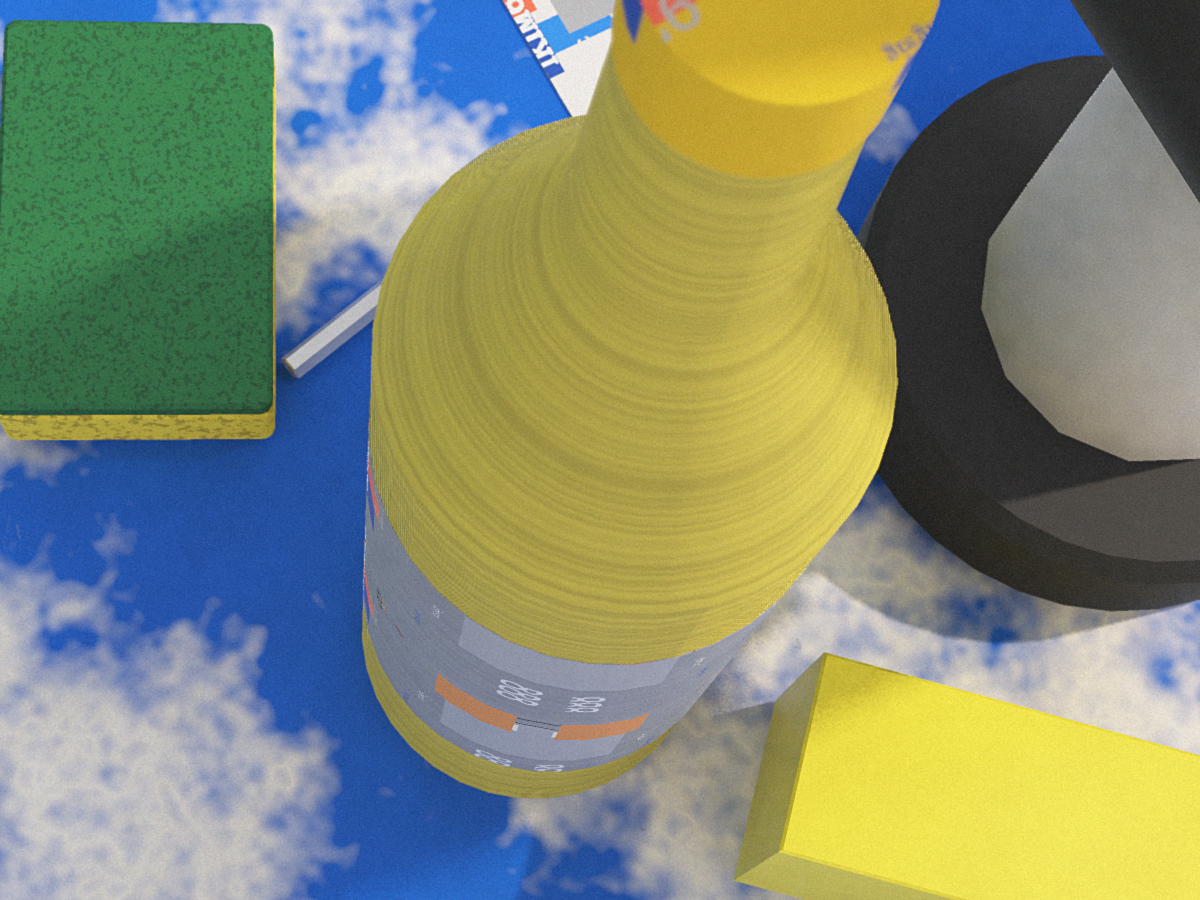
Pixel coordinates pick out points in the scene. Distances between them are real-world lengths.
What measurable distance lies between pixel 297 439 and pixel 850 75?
12.26 inches

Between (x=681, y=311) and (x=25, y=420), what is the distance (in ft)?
0.852

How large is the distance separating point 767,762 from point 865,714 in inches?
1.80

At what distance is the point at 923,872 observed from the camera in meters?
0.439

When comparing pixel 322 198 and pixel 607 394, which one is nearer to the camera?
pixel 607 394

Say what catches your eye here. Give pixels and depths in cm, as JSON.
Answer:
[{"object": "sponge", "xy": [137, 230], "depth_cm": 49.1}]

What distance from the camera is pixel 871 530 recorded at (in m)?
0.516

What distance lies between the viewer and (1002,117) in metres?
0.510

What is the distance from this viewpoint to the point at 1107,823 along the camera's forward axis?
44.6cm

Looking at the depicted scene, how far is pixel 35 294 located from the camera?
0.484 m

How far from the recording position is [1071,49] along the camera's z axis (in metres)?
0.557

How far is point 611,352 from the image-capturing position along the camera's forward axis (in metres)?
0.275

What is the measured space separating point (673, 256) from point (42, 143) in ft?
0.923

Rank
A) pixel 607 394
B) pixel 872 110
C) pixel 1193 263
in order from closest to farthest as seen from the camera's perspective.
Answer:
pixel 872 110, pixel 607 394, pixel 1193 263

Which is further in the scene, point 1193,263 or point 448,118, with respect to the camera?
point 448,118

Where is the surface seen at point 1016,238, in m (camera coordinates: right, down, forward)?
(0.088, -0.044, 0.475)

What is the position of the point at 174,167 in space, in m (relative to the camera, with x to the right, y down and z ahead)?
(-0.093, -0.062, 0.496)

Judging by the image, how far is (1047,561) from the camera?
487 mm
